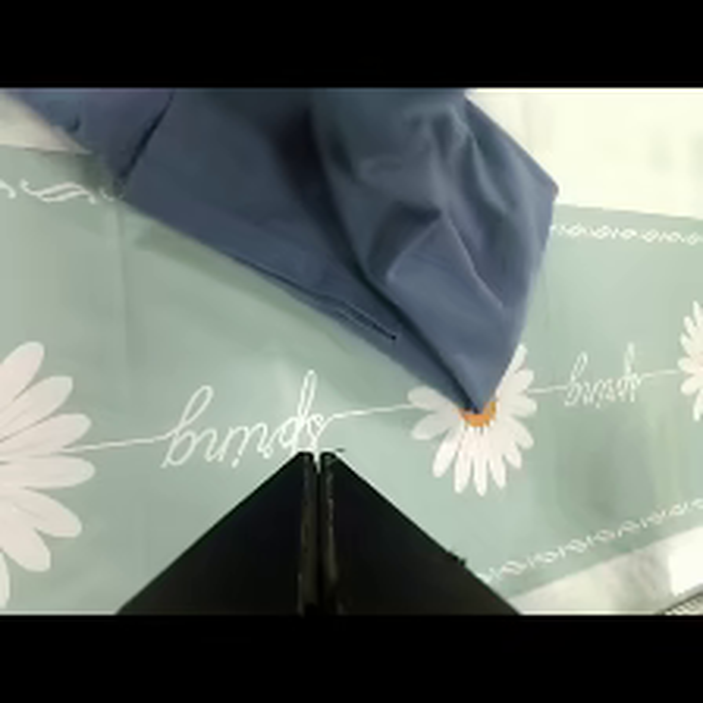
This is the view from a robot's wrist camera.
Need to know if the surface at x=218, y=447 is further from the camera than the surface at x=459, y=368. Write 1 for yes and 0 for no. 0
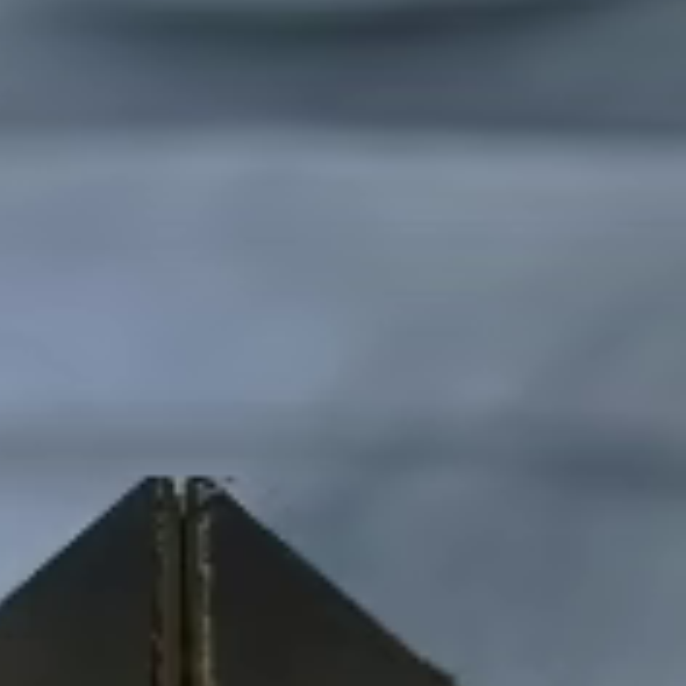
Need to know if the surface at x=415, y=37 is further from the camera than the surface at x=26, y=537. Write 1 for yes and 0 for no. 1
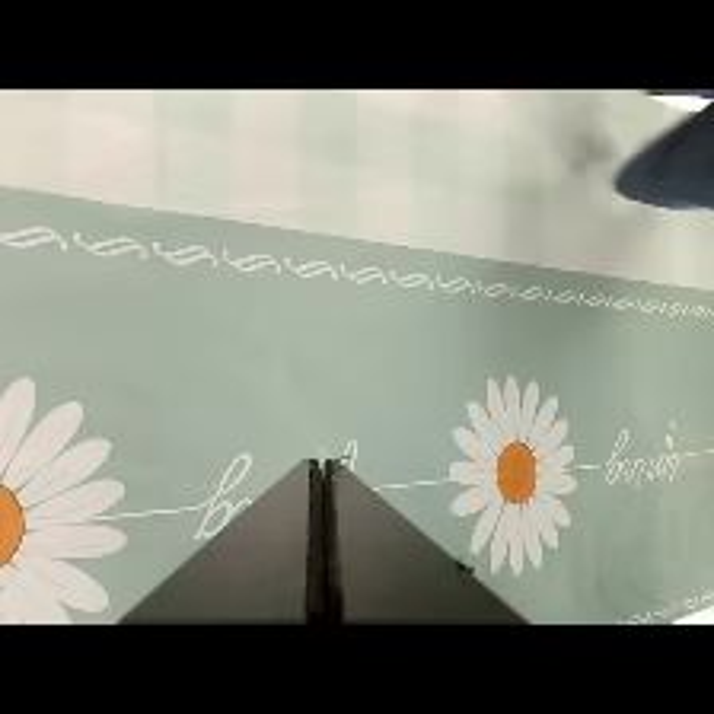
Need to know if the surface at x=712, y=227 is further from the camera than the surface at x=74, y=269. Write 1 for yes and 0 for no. 1
